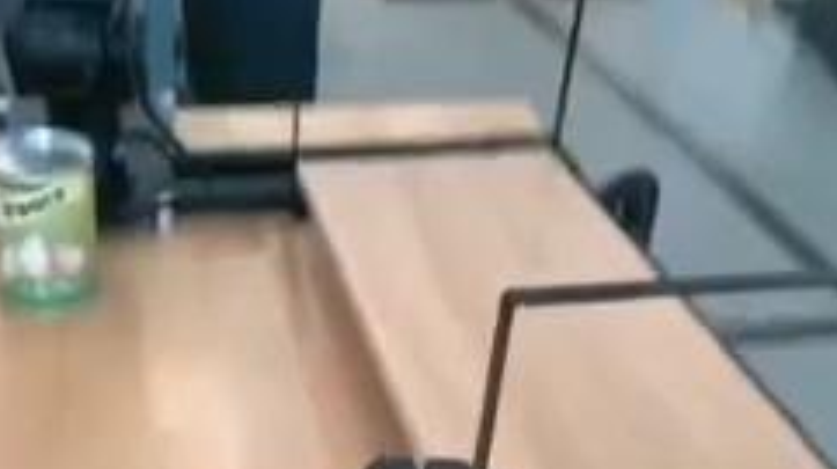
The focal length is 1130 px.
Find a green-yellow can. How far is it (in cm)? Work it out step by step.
Pixel: (43, 154)
Endpoints: (41, 126), (41, 310)
Size in the image = 310 - 126 = 184 px
Actual size ≈ 11.6 cm
Depth = focal length × actual size / size in the image = 1130 × 11.6 / 184 = 71.2 cm
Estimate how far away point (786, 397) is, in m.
2.150
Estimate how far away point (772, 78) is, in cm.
364.0
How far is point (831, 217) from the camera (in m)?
2.824
